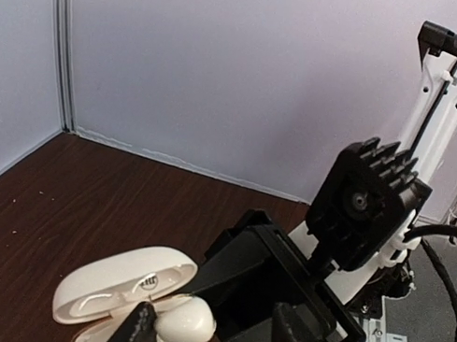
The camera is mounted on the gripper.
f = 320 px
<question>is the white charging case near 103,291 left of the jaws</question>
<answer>yep</answer>
